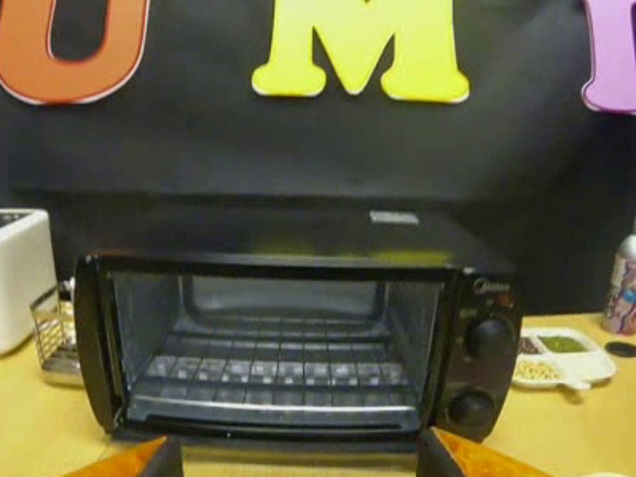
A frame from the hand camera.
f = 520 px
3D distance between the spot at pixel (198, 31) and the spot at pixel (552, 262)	696 mm
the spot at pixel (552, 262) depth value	784 mm
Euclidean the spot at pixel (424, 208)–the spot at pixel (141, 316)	476 mm
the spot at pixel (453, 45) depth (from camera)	719 mm
